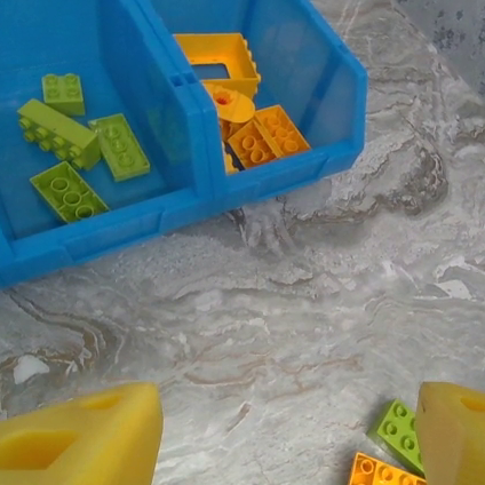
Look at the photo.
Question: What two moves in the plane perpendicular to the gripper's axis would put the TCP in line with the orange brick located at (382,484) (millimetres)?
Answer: To center the orange brick located at (382,484) on the tool axis, the gripper moves 66 millimeters right and 213 millimeters down.

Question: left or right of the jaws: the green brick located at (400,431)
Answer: Should be right.

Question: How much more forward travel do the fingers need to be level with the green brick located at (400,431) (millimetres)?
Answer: Approximately 167 millimeters.

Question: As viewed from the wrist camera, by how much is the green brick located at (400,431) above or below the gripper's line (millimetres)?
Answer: The green brick located at (400,431) is 198 millimeters down.

